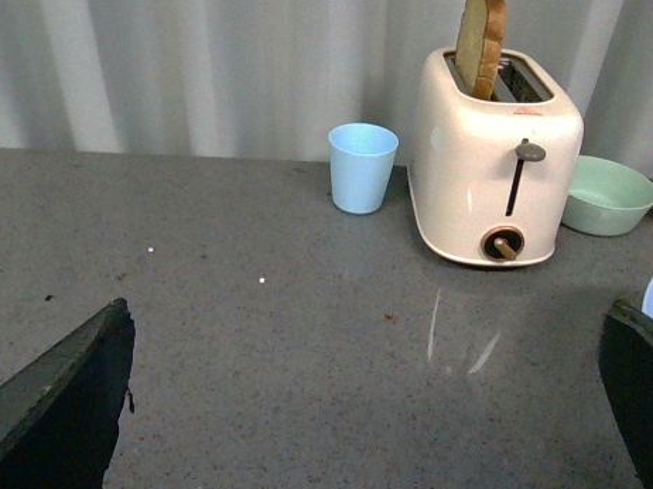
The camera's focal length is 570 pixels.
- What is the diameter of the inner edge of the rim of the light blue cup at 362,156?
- 8 cm
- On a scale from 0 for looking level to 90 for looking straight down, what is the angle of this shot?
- 35 degrees
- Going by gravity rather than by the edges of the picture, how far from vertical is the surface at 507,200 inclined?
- 4 degrees
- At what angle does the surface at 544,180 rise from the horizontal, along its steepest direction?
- 87 degrees
